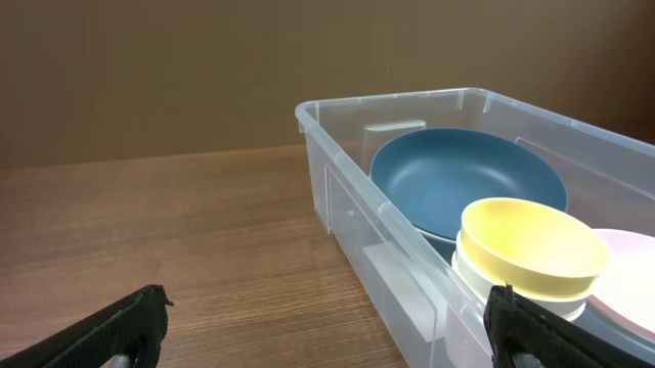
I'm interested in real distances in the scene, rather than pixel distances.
- spatial distance pixel (25, 183) to pixel (536, 158): 70.7 cm
- further back: pixel (256, 27) or pixel (570, 196): pixel (256, 27)
- pixel (450, 293) depth: 15.4 cm
- measured depth of pixel (607, 88): 72.1 cm
- true distance pixel (256, 27) to pixel (607, 88): 75.4 cm
- pixel (25, 183) depth (from camera): 49.7 cm
